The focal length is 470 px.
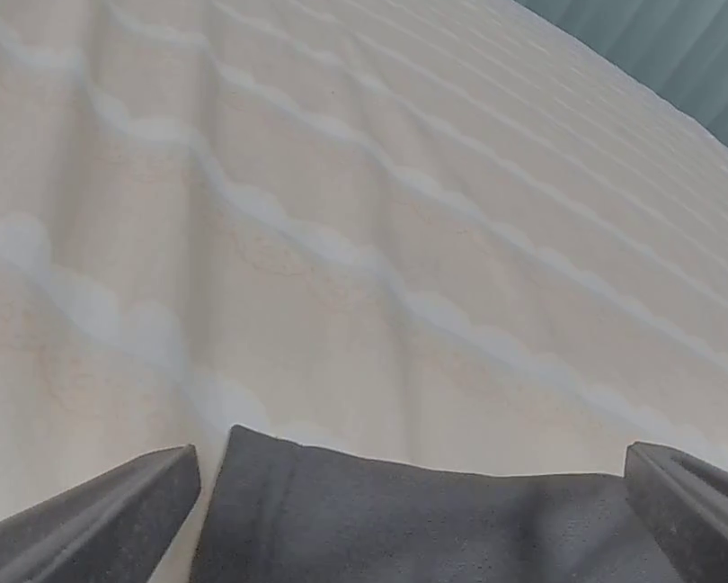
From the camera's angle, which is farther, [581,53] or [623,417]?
[581,53]

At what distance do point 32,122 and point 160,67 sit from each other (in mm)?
75

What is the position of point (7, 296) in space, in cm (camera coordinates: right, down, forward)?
(-9.9, 0.4, 11.4)

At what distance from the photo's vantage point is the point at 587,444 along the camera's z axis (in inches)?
6.54

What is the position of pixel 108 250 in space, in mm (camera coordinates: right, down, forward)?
(-80, -11, 136)

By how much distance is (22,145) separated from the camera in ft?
0.47

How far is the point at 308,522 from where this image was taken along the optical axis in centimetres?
10.2

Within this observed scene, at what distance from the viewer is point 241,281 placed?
15.2 centimetres

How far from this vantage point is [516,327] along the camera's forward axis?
0.630ft

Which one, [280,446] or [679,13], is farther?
[679,13]

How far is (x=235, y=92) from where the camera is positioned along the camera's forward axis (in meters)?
0.22

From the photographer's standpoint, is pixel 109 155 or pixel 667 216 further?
pixel 667 216

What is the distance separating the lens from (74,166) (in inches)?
5.80

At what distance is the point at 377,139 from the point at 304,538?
0.20 m

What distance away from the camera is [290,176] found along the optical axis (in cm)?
19.5

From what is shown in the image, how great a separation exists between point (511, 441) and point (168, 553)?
4.36 inches

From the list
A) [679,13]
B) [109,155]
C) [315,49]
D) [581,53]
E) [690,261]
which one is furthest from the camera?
[679,13]

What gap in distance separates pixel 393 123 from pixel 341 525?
221 millimetres

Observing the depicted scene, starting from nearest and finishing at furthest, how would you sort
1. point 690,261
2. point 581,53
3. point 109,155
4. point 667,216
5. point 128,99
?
point 109,155 → point 128,99 → point 690,261 → point 667,216 → point 581,53

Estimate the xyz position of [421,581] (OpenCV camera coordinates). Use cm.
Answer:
(1.3, 7.0, 10.4)

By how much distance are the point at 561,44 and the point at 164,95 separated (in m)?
0.80

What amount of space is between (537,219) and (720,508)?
222 millimetres

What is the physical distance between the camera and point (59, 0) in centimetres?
20.5
